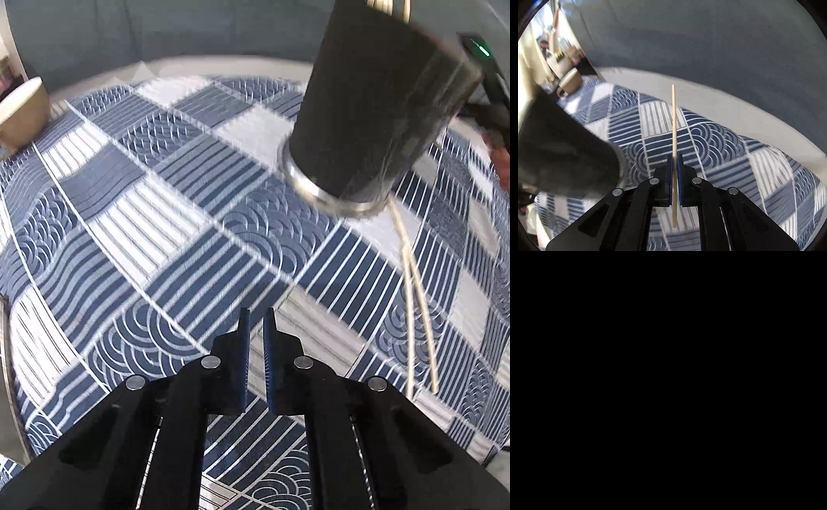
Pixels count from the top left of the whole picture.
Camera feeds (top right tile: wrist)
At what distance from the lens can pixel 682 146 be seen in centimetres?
17.0

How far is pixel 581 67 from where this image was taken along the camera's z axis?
391mm

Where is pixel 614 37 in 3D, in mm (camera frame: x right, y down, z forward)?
(-145, -227, 203)

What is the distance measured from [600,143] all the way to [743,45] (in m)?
0.226

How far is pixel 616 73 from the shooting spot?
34.1 cm

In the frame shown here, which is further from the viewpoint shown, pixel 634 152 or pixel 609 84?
pixel 609 84

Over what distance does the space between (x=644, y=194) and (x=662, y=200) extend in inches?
0.49

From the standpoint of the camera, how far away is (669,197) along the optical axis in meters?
0.067

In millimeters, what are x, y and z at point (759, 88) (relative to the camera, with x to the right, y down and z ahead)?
(133, -61, 139)

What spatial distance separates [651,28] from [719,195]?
24.4 cm

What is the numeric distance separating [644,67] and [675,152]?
233 millimetres

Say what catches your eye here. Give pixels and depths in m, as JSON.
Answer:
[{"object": "tablecloth", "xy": [720, 135], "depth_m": 0.168}]

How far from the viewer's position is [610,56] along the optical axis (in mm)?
287

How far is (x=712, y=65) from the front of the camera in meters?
0.161

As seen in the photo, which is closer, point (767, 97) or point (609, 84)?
point (767, 97)

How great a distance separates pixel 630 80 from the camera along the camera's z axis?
0.280 metres

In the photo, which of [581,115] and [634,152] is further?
[581,115]

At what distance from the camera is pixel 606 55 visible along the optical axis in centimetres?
29.4
